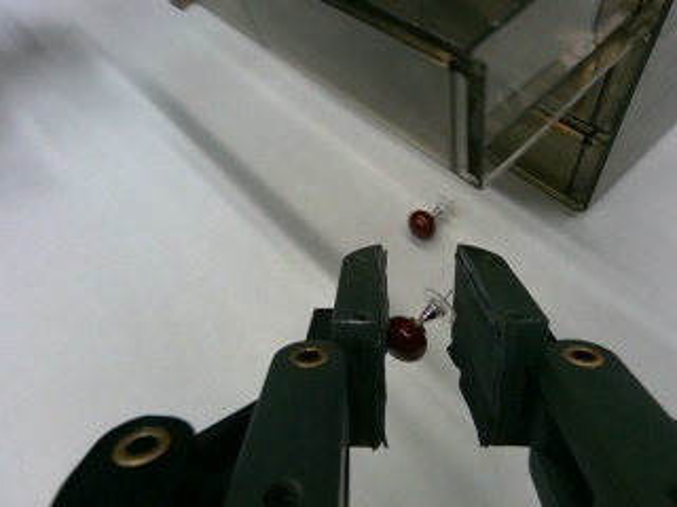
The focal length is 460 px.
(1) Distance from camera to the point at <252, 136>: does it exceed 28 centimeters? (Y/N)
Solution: N
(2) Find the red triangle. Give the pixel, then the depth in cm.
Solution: not in this picture
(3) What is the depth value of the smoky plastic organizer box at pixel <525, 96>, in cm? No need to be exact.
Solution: 9 centimeters
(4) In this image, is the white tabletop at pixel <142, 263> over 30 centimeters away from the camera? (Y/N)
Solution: N
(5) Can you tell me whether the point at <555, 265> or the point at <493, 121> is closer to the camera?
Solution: the point at <493, 121>
